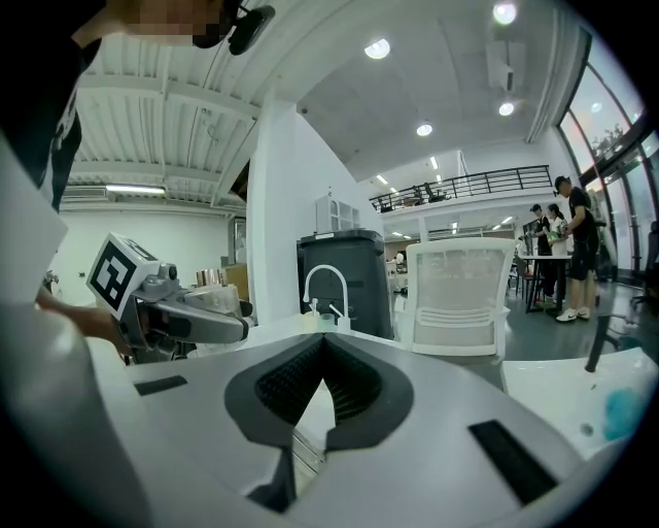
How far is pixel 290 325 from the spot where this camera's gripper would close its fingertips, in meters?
0.87

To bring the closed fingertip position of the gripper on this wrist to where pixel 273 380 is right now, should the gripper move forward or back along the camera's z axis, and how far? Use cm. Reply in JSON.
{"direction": "back", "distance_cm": 4.8}

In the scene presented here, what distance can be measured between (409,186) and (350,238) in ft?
19.93

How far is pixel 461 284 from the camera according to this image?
0.52m

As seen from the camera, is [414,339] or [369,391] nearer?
[369,391]

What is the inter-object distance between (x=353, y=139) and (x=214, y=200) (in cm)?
466.4

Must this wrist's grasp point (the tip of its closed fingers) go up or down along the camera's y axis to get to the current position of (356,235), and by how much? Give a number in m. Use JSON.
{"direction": "up", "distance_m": 0.182}

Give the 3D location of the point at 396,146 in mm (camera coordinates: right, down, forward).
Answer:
(2477, -4033, 4668)

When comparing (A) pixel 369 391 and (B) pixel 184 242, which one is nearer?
(A) pixel 369 391

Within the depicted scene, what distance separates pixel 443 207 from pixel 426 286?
557.6cm

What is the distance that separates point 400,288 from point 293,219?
12.896 ft

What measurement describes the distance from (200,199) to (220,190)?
1240mm

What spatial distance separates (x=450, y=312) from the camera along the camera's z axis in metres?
0.55

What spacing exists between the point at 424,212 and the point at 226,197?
5.98 metres

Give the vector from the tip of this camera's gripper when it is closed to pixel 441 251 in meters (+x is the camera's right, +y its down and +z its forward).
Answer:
(0.426, -0.079, 0.398)

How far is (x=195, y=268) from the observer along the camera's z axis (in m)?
2.99

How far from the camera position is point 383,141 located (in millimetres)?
4702

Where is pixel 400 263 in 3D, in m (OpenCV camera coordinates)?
(2.443, 0.179, 5.039)

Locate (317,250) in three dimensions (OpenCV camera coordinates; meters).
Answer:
(-0.074, -0.056, 1.048)

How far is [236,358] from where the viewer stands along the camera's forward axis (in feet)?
0.20

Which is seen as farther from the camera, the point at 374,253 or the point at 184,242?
the point at 184,242

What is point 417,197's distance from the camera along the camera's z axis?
205.28 inches

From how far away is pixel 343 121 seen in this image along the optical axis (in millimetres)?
3713

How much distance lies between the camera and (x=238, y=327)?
0.431ft

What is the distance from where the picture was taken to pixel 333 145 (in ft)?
15.80

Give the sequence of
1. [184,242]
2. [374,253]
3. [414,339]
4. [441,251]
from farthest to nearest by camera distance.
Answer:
[184,242] → [374,253] → [414,339] → [441,251]

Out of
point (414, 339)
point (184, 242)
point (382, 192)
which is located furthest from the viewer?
point (382, 192)
